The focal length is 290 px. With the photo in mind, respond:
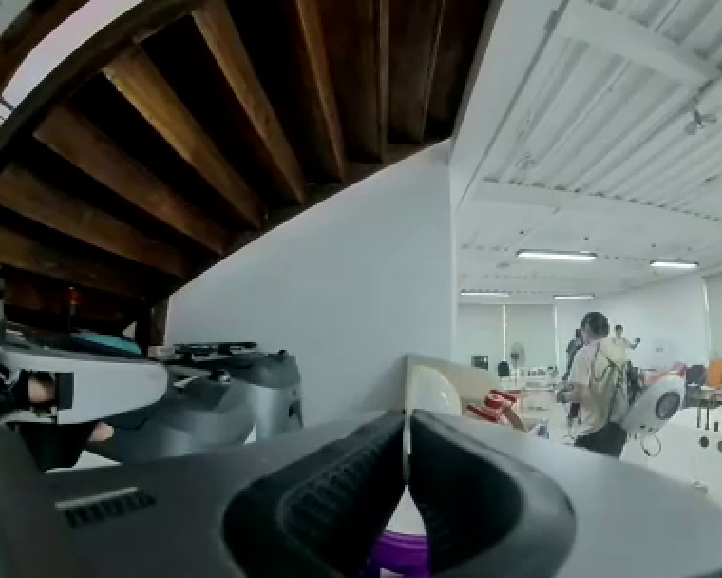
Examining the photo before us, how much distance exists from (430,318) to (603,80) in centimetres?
175.0

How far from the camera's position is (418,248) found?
1.682 m

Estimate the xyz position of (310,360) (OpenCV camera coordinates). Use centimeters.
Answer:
(-28.3, 39.5, 159.5)

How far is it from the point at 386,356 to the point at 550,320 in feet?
18.098

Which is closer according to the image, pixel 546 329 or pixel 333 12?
pixel 333 12

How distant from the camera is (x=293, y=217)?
5.536 ft

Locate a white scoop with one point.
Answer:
(430,394)

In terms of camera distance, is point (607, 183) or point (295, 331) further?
point (607, 183)

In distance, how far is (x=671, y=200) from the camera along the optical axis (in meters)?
1.868

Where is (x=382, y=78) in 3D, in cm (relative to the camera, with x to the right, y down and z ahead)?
(6.5, -89.5, 105.2)

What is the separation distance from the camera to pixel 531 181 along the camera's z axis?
2183mm

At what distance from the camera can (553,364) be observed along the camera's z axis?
208.80 inches

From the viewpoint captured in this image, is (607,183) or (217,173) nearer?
(217,173)

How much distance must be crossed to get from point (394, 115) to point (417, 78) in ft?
0.937

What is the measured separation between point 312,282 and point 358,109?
0.947m

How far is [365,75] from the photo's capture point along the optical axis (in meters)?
1.020

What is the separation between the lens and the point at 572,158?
1.748 m

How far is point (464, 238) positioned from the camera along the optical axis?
3.683m
